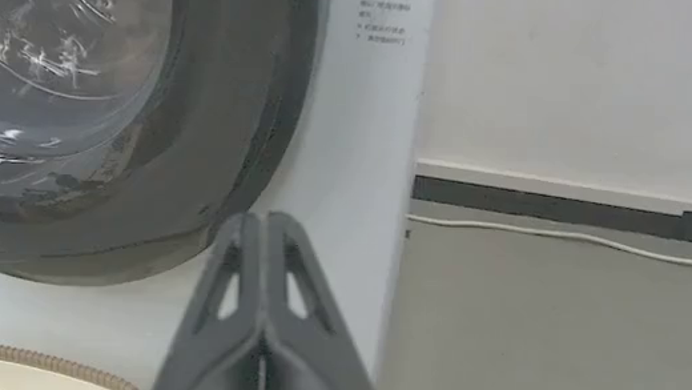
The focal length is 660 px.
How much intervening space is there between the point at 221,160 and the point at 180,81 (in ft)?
0.183

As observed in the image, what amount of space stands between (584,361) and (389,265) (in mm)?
455

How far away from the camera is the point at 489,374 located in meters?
0.794

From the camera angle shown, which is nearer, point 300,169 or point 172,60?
point 172,60

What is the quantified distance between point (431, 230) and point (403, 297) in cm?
16.6

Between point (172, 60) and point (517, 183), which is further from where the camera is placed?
point (517, 183)

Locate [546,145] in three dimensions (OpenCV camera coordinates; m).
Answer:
(0.290, -0.072, 1.007)

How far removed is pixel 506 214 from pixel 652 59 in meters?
0.300

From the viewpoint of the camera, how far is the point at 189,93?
39.5 cm

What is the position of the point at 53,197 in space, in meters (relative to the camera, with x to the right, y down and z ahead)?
(-0.218, 0.002, 0.461)

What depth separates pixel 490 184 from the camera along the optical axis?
104.7 cm

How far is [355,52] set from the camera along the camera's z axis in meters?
0.402

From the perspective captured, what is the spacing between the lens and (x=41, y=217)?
0.469 meters

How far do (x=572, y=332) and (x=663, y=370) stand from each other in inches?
4.17

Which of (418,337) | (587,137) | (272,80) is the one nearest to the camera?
(272,80)

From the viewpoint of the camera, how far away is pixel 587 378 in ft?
2.637

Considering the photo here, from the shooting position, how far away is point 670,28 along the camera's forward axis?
895mm

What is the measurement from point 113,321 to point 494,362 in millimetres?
461

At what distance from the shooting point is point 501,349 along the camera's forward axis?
830 mm

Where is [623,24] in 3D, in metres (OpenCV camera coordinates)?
(0.357, -0.222, 0.901)

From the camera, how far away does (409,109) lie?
16.38 inches

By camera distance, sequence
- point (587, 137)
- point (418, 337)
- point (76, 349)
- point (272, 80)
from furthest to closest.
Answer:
point (587, 137) > point (418, 337) > point (76, 349) > point (272, 80)

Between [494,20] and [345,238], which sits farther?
[494,20]
